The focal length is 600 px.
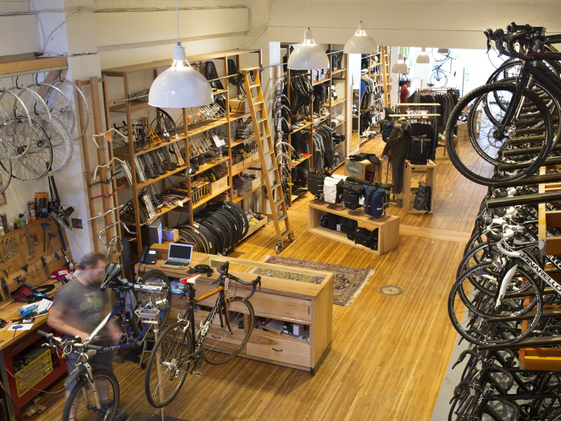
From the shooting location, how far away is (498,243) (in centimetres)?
349

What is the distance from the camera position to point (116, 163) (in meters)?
6.40

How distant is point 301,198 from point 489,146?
22.8 feet

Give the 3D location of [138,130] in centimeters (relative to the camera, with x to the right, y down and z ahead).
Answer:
(-160, -90, 676)

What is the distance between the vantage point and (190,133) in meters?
7.52

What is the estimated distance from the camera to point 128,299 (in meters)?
5.41

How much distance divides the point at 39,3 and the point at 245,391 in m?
4.06

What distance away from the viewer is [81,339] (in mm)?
4572

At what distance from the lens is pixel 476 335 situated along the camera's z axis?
414cm

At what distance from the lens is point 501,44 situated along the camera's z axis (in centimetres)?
391

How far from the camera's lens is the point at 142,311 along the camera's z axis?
4789 millimetres

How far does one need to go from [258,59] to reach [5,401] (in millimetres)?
6050

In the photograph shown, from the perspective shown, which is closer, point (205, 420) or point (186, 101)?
point (186, 101)

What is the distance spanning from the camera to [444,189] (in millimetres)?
11427

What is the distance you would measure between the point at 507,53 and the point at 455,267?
4620 mm

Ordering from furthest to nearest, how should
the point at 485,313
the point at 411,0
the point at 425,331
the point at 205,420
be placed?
the point at 411,0
the point at 425,331
the point at 205,420
the point at 485,313

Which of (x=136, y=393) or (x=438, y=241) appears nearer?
(x=136, y=393)

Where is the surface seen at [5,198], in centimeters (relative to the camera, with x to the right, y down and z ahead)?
(-255, -11, 555)

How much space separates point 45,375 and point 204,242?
2.79m

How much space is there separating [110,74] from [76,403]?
338 centimetres

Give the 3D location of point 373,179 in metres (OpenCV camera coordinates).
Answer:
(1.57, -0.52, 10.11)

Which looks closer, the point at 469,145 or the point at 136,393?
the point at 469,145

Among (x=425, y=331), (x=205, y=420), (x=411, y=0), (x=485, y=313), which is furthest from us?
(x=411, y=0)
